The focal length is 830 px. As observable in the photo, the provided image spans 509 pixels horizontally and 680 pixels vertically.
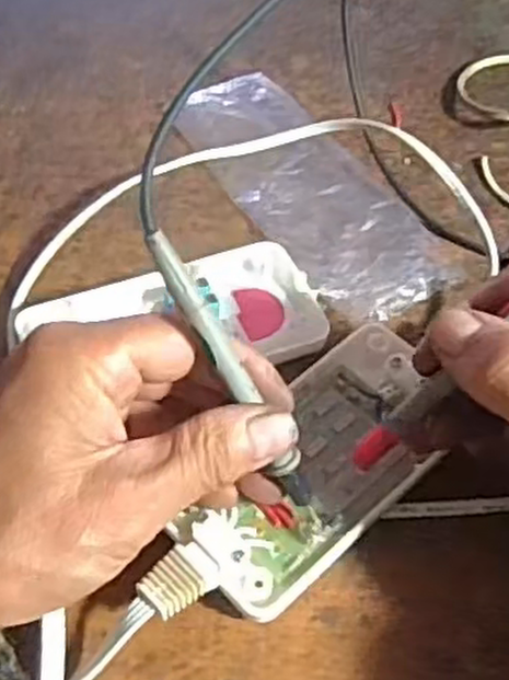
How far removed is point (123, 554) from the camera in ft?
0.789

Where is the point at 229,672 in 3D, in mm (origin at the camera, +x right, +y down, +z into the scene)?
(-9, 115, 286)

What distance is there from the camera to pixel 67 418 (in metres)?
0.240

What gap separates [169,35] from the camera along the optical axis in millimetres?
510

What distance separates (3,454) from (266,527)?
0.110 m

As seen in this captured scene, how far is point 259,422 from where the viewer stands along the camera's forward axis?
0.264 m

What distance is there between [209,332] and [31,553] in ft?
0.279

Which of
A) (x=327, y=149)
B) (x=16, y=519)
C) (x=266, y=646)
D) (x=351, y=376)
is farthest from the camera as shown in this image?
(x=327, y=149)

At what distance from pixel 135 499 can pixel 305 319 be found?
0.150 meters

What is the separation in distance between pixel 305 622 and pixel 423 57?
33.1cm

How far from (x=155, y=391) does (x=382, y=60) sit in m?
0.286

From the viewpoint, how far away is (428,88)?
469mm

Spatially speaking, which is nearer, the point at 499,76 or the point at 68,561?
the point at 68,561

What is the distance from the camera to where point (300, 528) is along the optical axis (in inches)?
11.91

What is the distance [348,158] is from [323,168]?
0.015 m

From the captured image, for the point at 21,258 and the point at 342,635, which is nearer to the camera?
the point at 342,635

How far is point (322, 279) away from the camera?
0.375 metres

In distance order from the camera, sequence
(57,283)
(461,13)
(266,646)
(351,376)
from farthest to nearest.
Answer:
(461,13) → (57,283) → (351,376) → (266,646)

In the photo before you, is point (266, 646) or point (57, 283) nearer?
point (266, 646)

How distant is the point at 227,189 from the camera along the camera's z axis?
16.64 inches

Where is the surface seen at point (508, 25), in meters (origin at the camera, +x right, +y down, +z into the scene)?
(0.149, -0.186, 0.509)

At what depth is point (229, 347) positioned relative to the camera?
264 millimetres

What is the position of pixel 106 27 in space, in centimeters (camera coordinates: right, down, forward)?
(-9.2, -19.4, 51.2)
